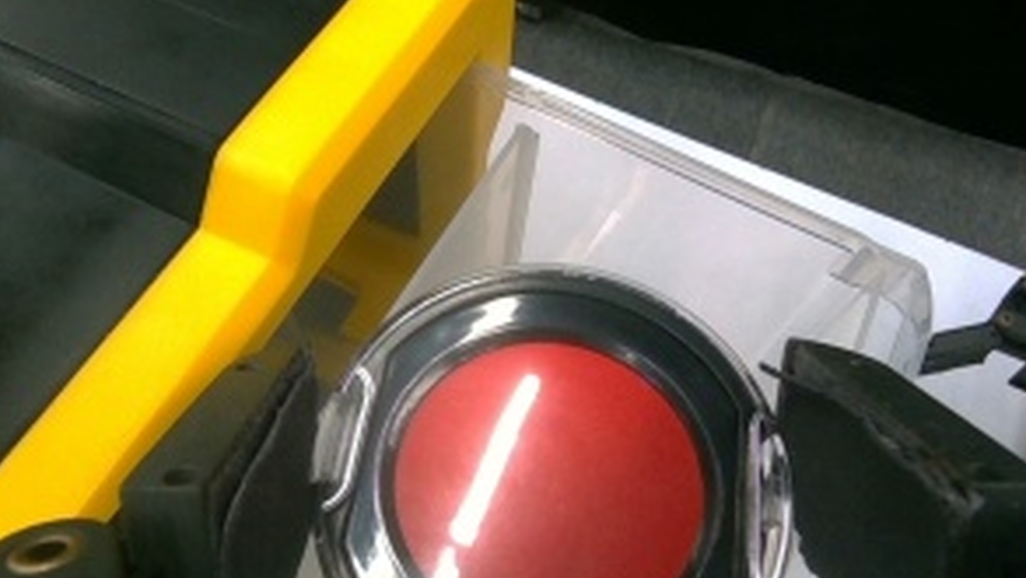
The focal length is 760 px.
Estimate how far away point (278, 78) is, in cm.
11.3
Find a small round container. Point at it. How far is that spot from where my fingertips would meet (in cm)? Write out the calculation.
Where the fingertips would meet: pixel (538, 396), depth ≈ 11.4 cm
Small round container: pixel (548, 495), depth ≈ 8.3 cm
Ahead = object depth - fingertip depth = 8.3 - 11.4 = -3.1 cm
Right of the fingertips ≈ -0.2 cm
Down from the fingertips ≈ 0.9 cm
Distance = sqrt(ahead^2 + right^2 + down^2) = sqrt((-3.1)^2 + (-0.2)^2 + 0.9^2) = 3.2 cm
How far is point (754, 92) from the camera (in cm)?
155.0
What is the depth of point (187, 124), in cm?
10.9
